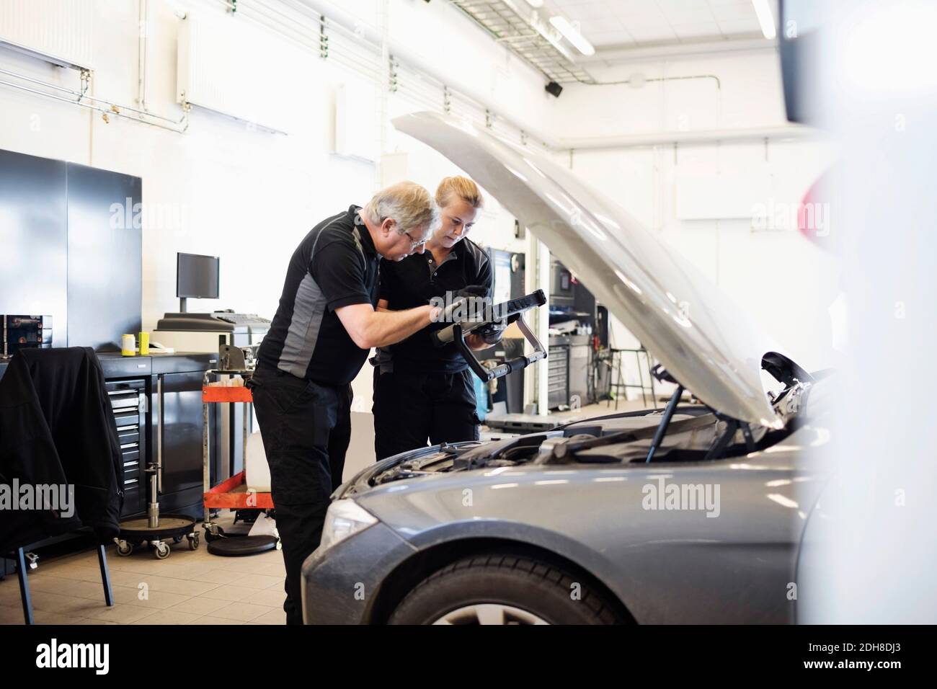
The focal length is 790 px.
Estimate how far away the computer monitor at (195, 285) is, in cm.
511.3
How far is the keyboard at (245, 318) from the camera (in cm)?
512.9
